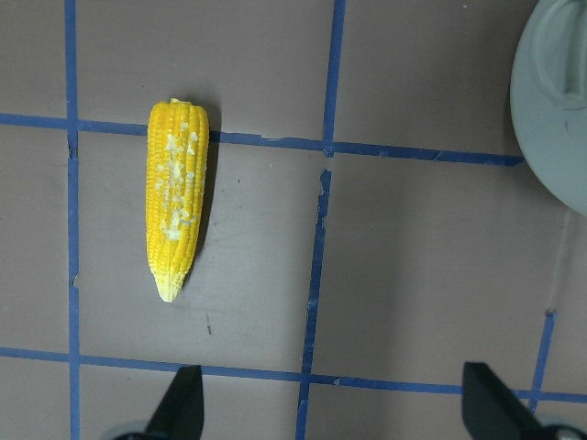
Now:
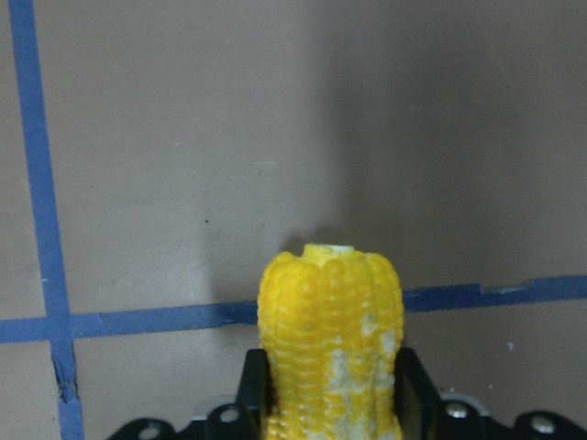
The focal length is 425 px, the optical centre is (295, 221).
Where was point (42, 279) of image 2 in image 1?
[66, 101]
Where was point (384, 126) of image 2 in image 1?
[226, 56]
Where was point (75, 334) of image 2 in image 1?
[79, 128]
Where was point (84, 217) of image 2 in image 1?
[88, 76]
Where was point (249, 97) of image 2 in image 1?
[168, 32]
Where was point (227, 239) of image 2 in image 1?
[150, 96]
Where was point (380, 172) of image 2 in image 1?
[222, 76]
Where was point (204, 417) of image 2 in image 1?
on the gripper
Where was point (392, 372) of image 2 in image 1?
[198, 148]
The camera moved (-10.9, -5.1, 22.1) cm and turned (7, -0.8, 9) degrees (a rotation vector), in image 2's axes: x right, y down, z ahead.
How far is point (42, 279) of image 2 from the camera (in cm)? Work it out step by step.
Same point in image 1: (66, 101)
Lens distortion: small
Without the rotation = (66, 101) rotated by (-7, 0.8, -9) degrees = (67, 191)
Parallax in y = 191 - 279 = -88 px
Pixels from centre = 191 - 221 = -30 px
Depth = (focal length · move down - pixels from centre · move ahead) / parallax = (425 · (-5.1) - (-30) · 22.1) / (-88) = (-2167.5 - (-663)) / (-88) = -1504.5 / (-88) = 17.1 cm
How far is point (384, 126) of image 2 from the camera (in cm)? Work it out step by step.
Same point in image 1: (226, 56)
Lens distortion: small
Without the rotation = (226, 56) rotated by (-7, 0.8, -9) degrees = (214, 125)
Parallax in x = 214 - 384 = -170 px
Pixels from centre = 214 - 295 = -81 px
Depth = (focal length · move right - pixels from centre · move ahead) / parallax = (425 · (-10.9) - (-81) · 22.1) / (-170) = (-4632.5 - (-1790.1)) / (-170) = -2842.4 / (-170) = 16.7 cm
